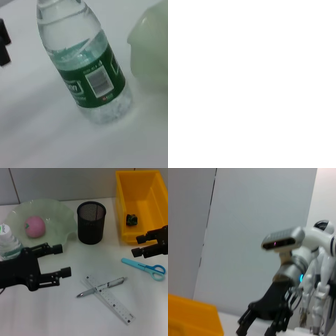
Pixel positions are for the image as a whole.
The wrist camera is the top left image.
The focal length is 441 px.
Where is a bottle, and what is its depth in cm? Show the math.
Pixel: (77, 58)
Opposite edges: (49, 57), (102, 30)
Size in pixels = sqrt((102 - 49)^2 + (57 - 30)^2) = 59 px
Actual size ≈ 5.8 cm
Depth = focal length * actual size / size in pixels = 441 * 5.8 / 59 = 43.4 cm
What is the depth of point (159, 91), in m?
0.484
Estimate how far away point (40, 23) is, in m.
0.421
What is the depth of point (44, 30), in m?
0.418
